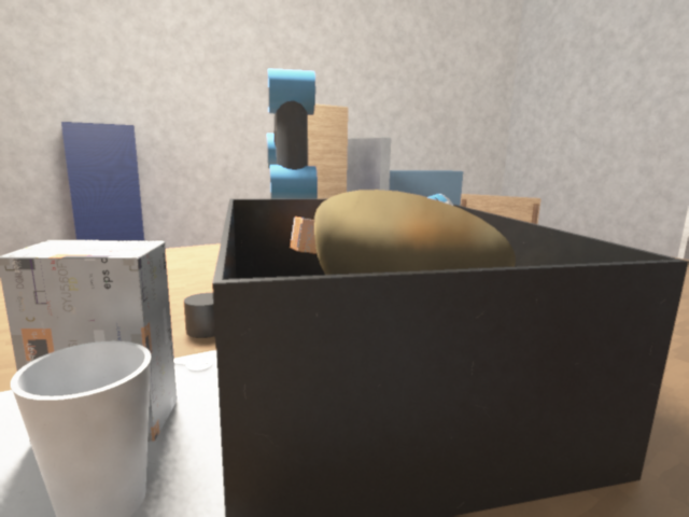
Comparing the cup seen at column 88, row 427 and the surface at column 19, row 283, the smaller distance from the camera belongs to the cup seen at column 88, row 427.
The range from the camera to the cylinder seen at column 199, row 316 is 21.3 in.
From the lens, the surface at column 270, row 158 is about 36.7 in away.
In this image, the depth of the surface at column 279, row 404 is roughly 9.2 in.
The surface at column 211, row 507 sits 11.3 in from the camera.
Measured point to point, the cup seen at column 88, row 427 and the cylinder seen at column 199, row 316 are 12.0 in apart.
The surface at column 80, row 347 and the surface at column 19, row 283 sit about 2.9 in from each other.
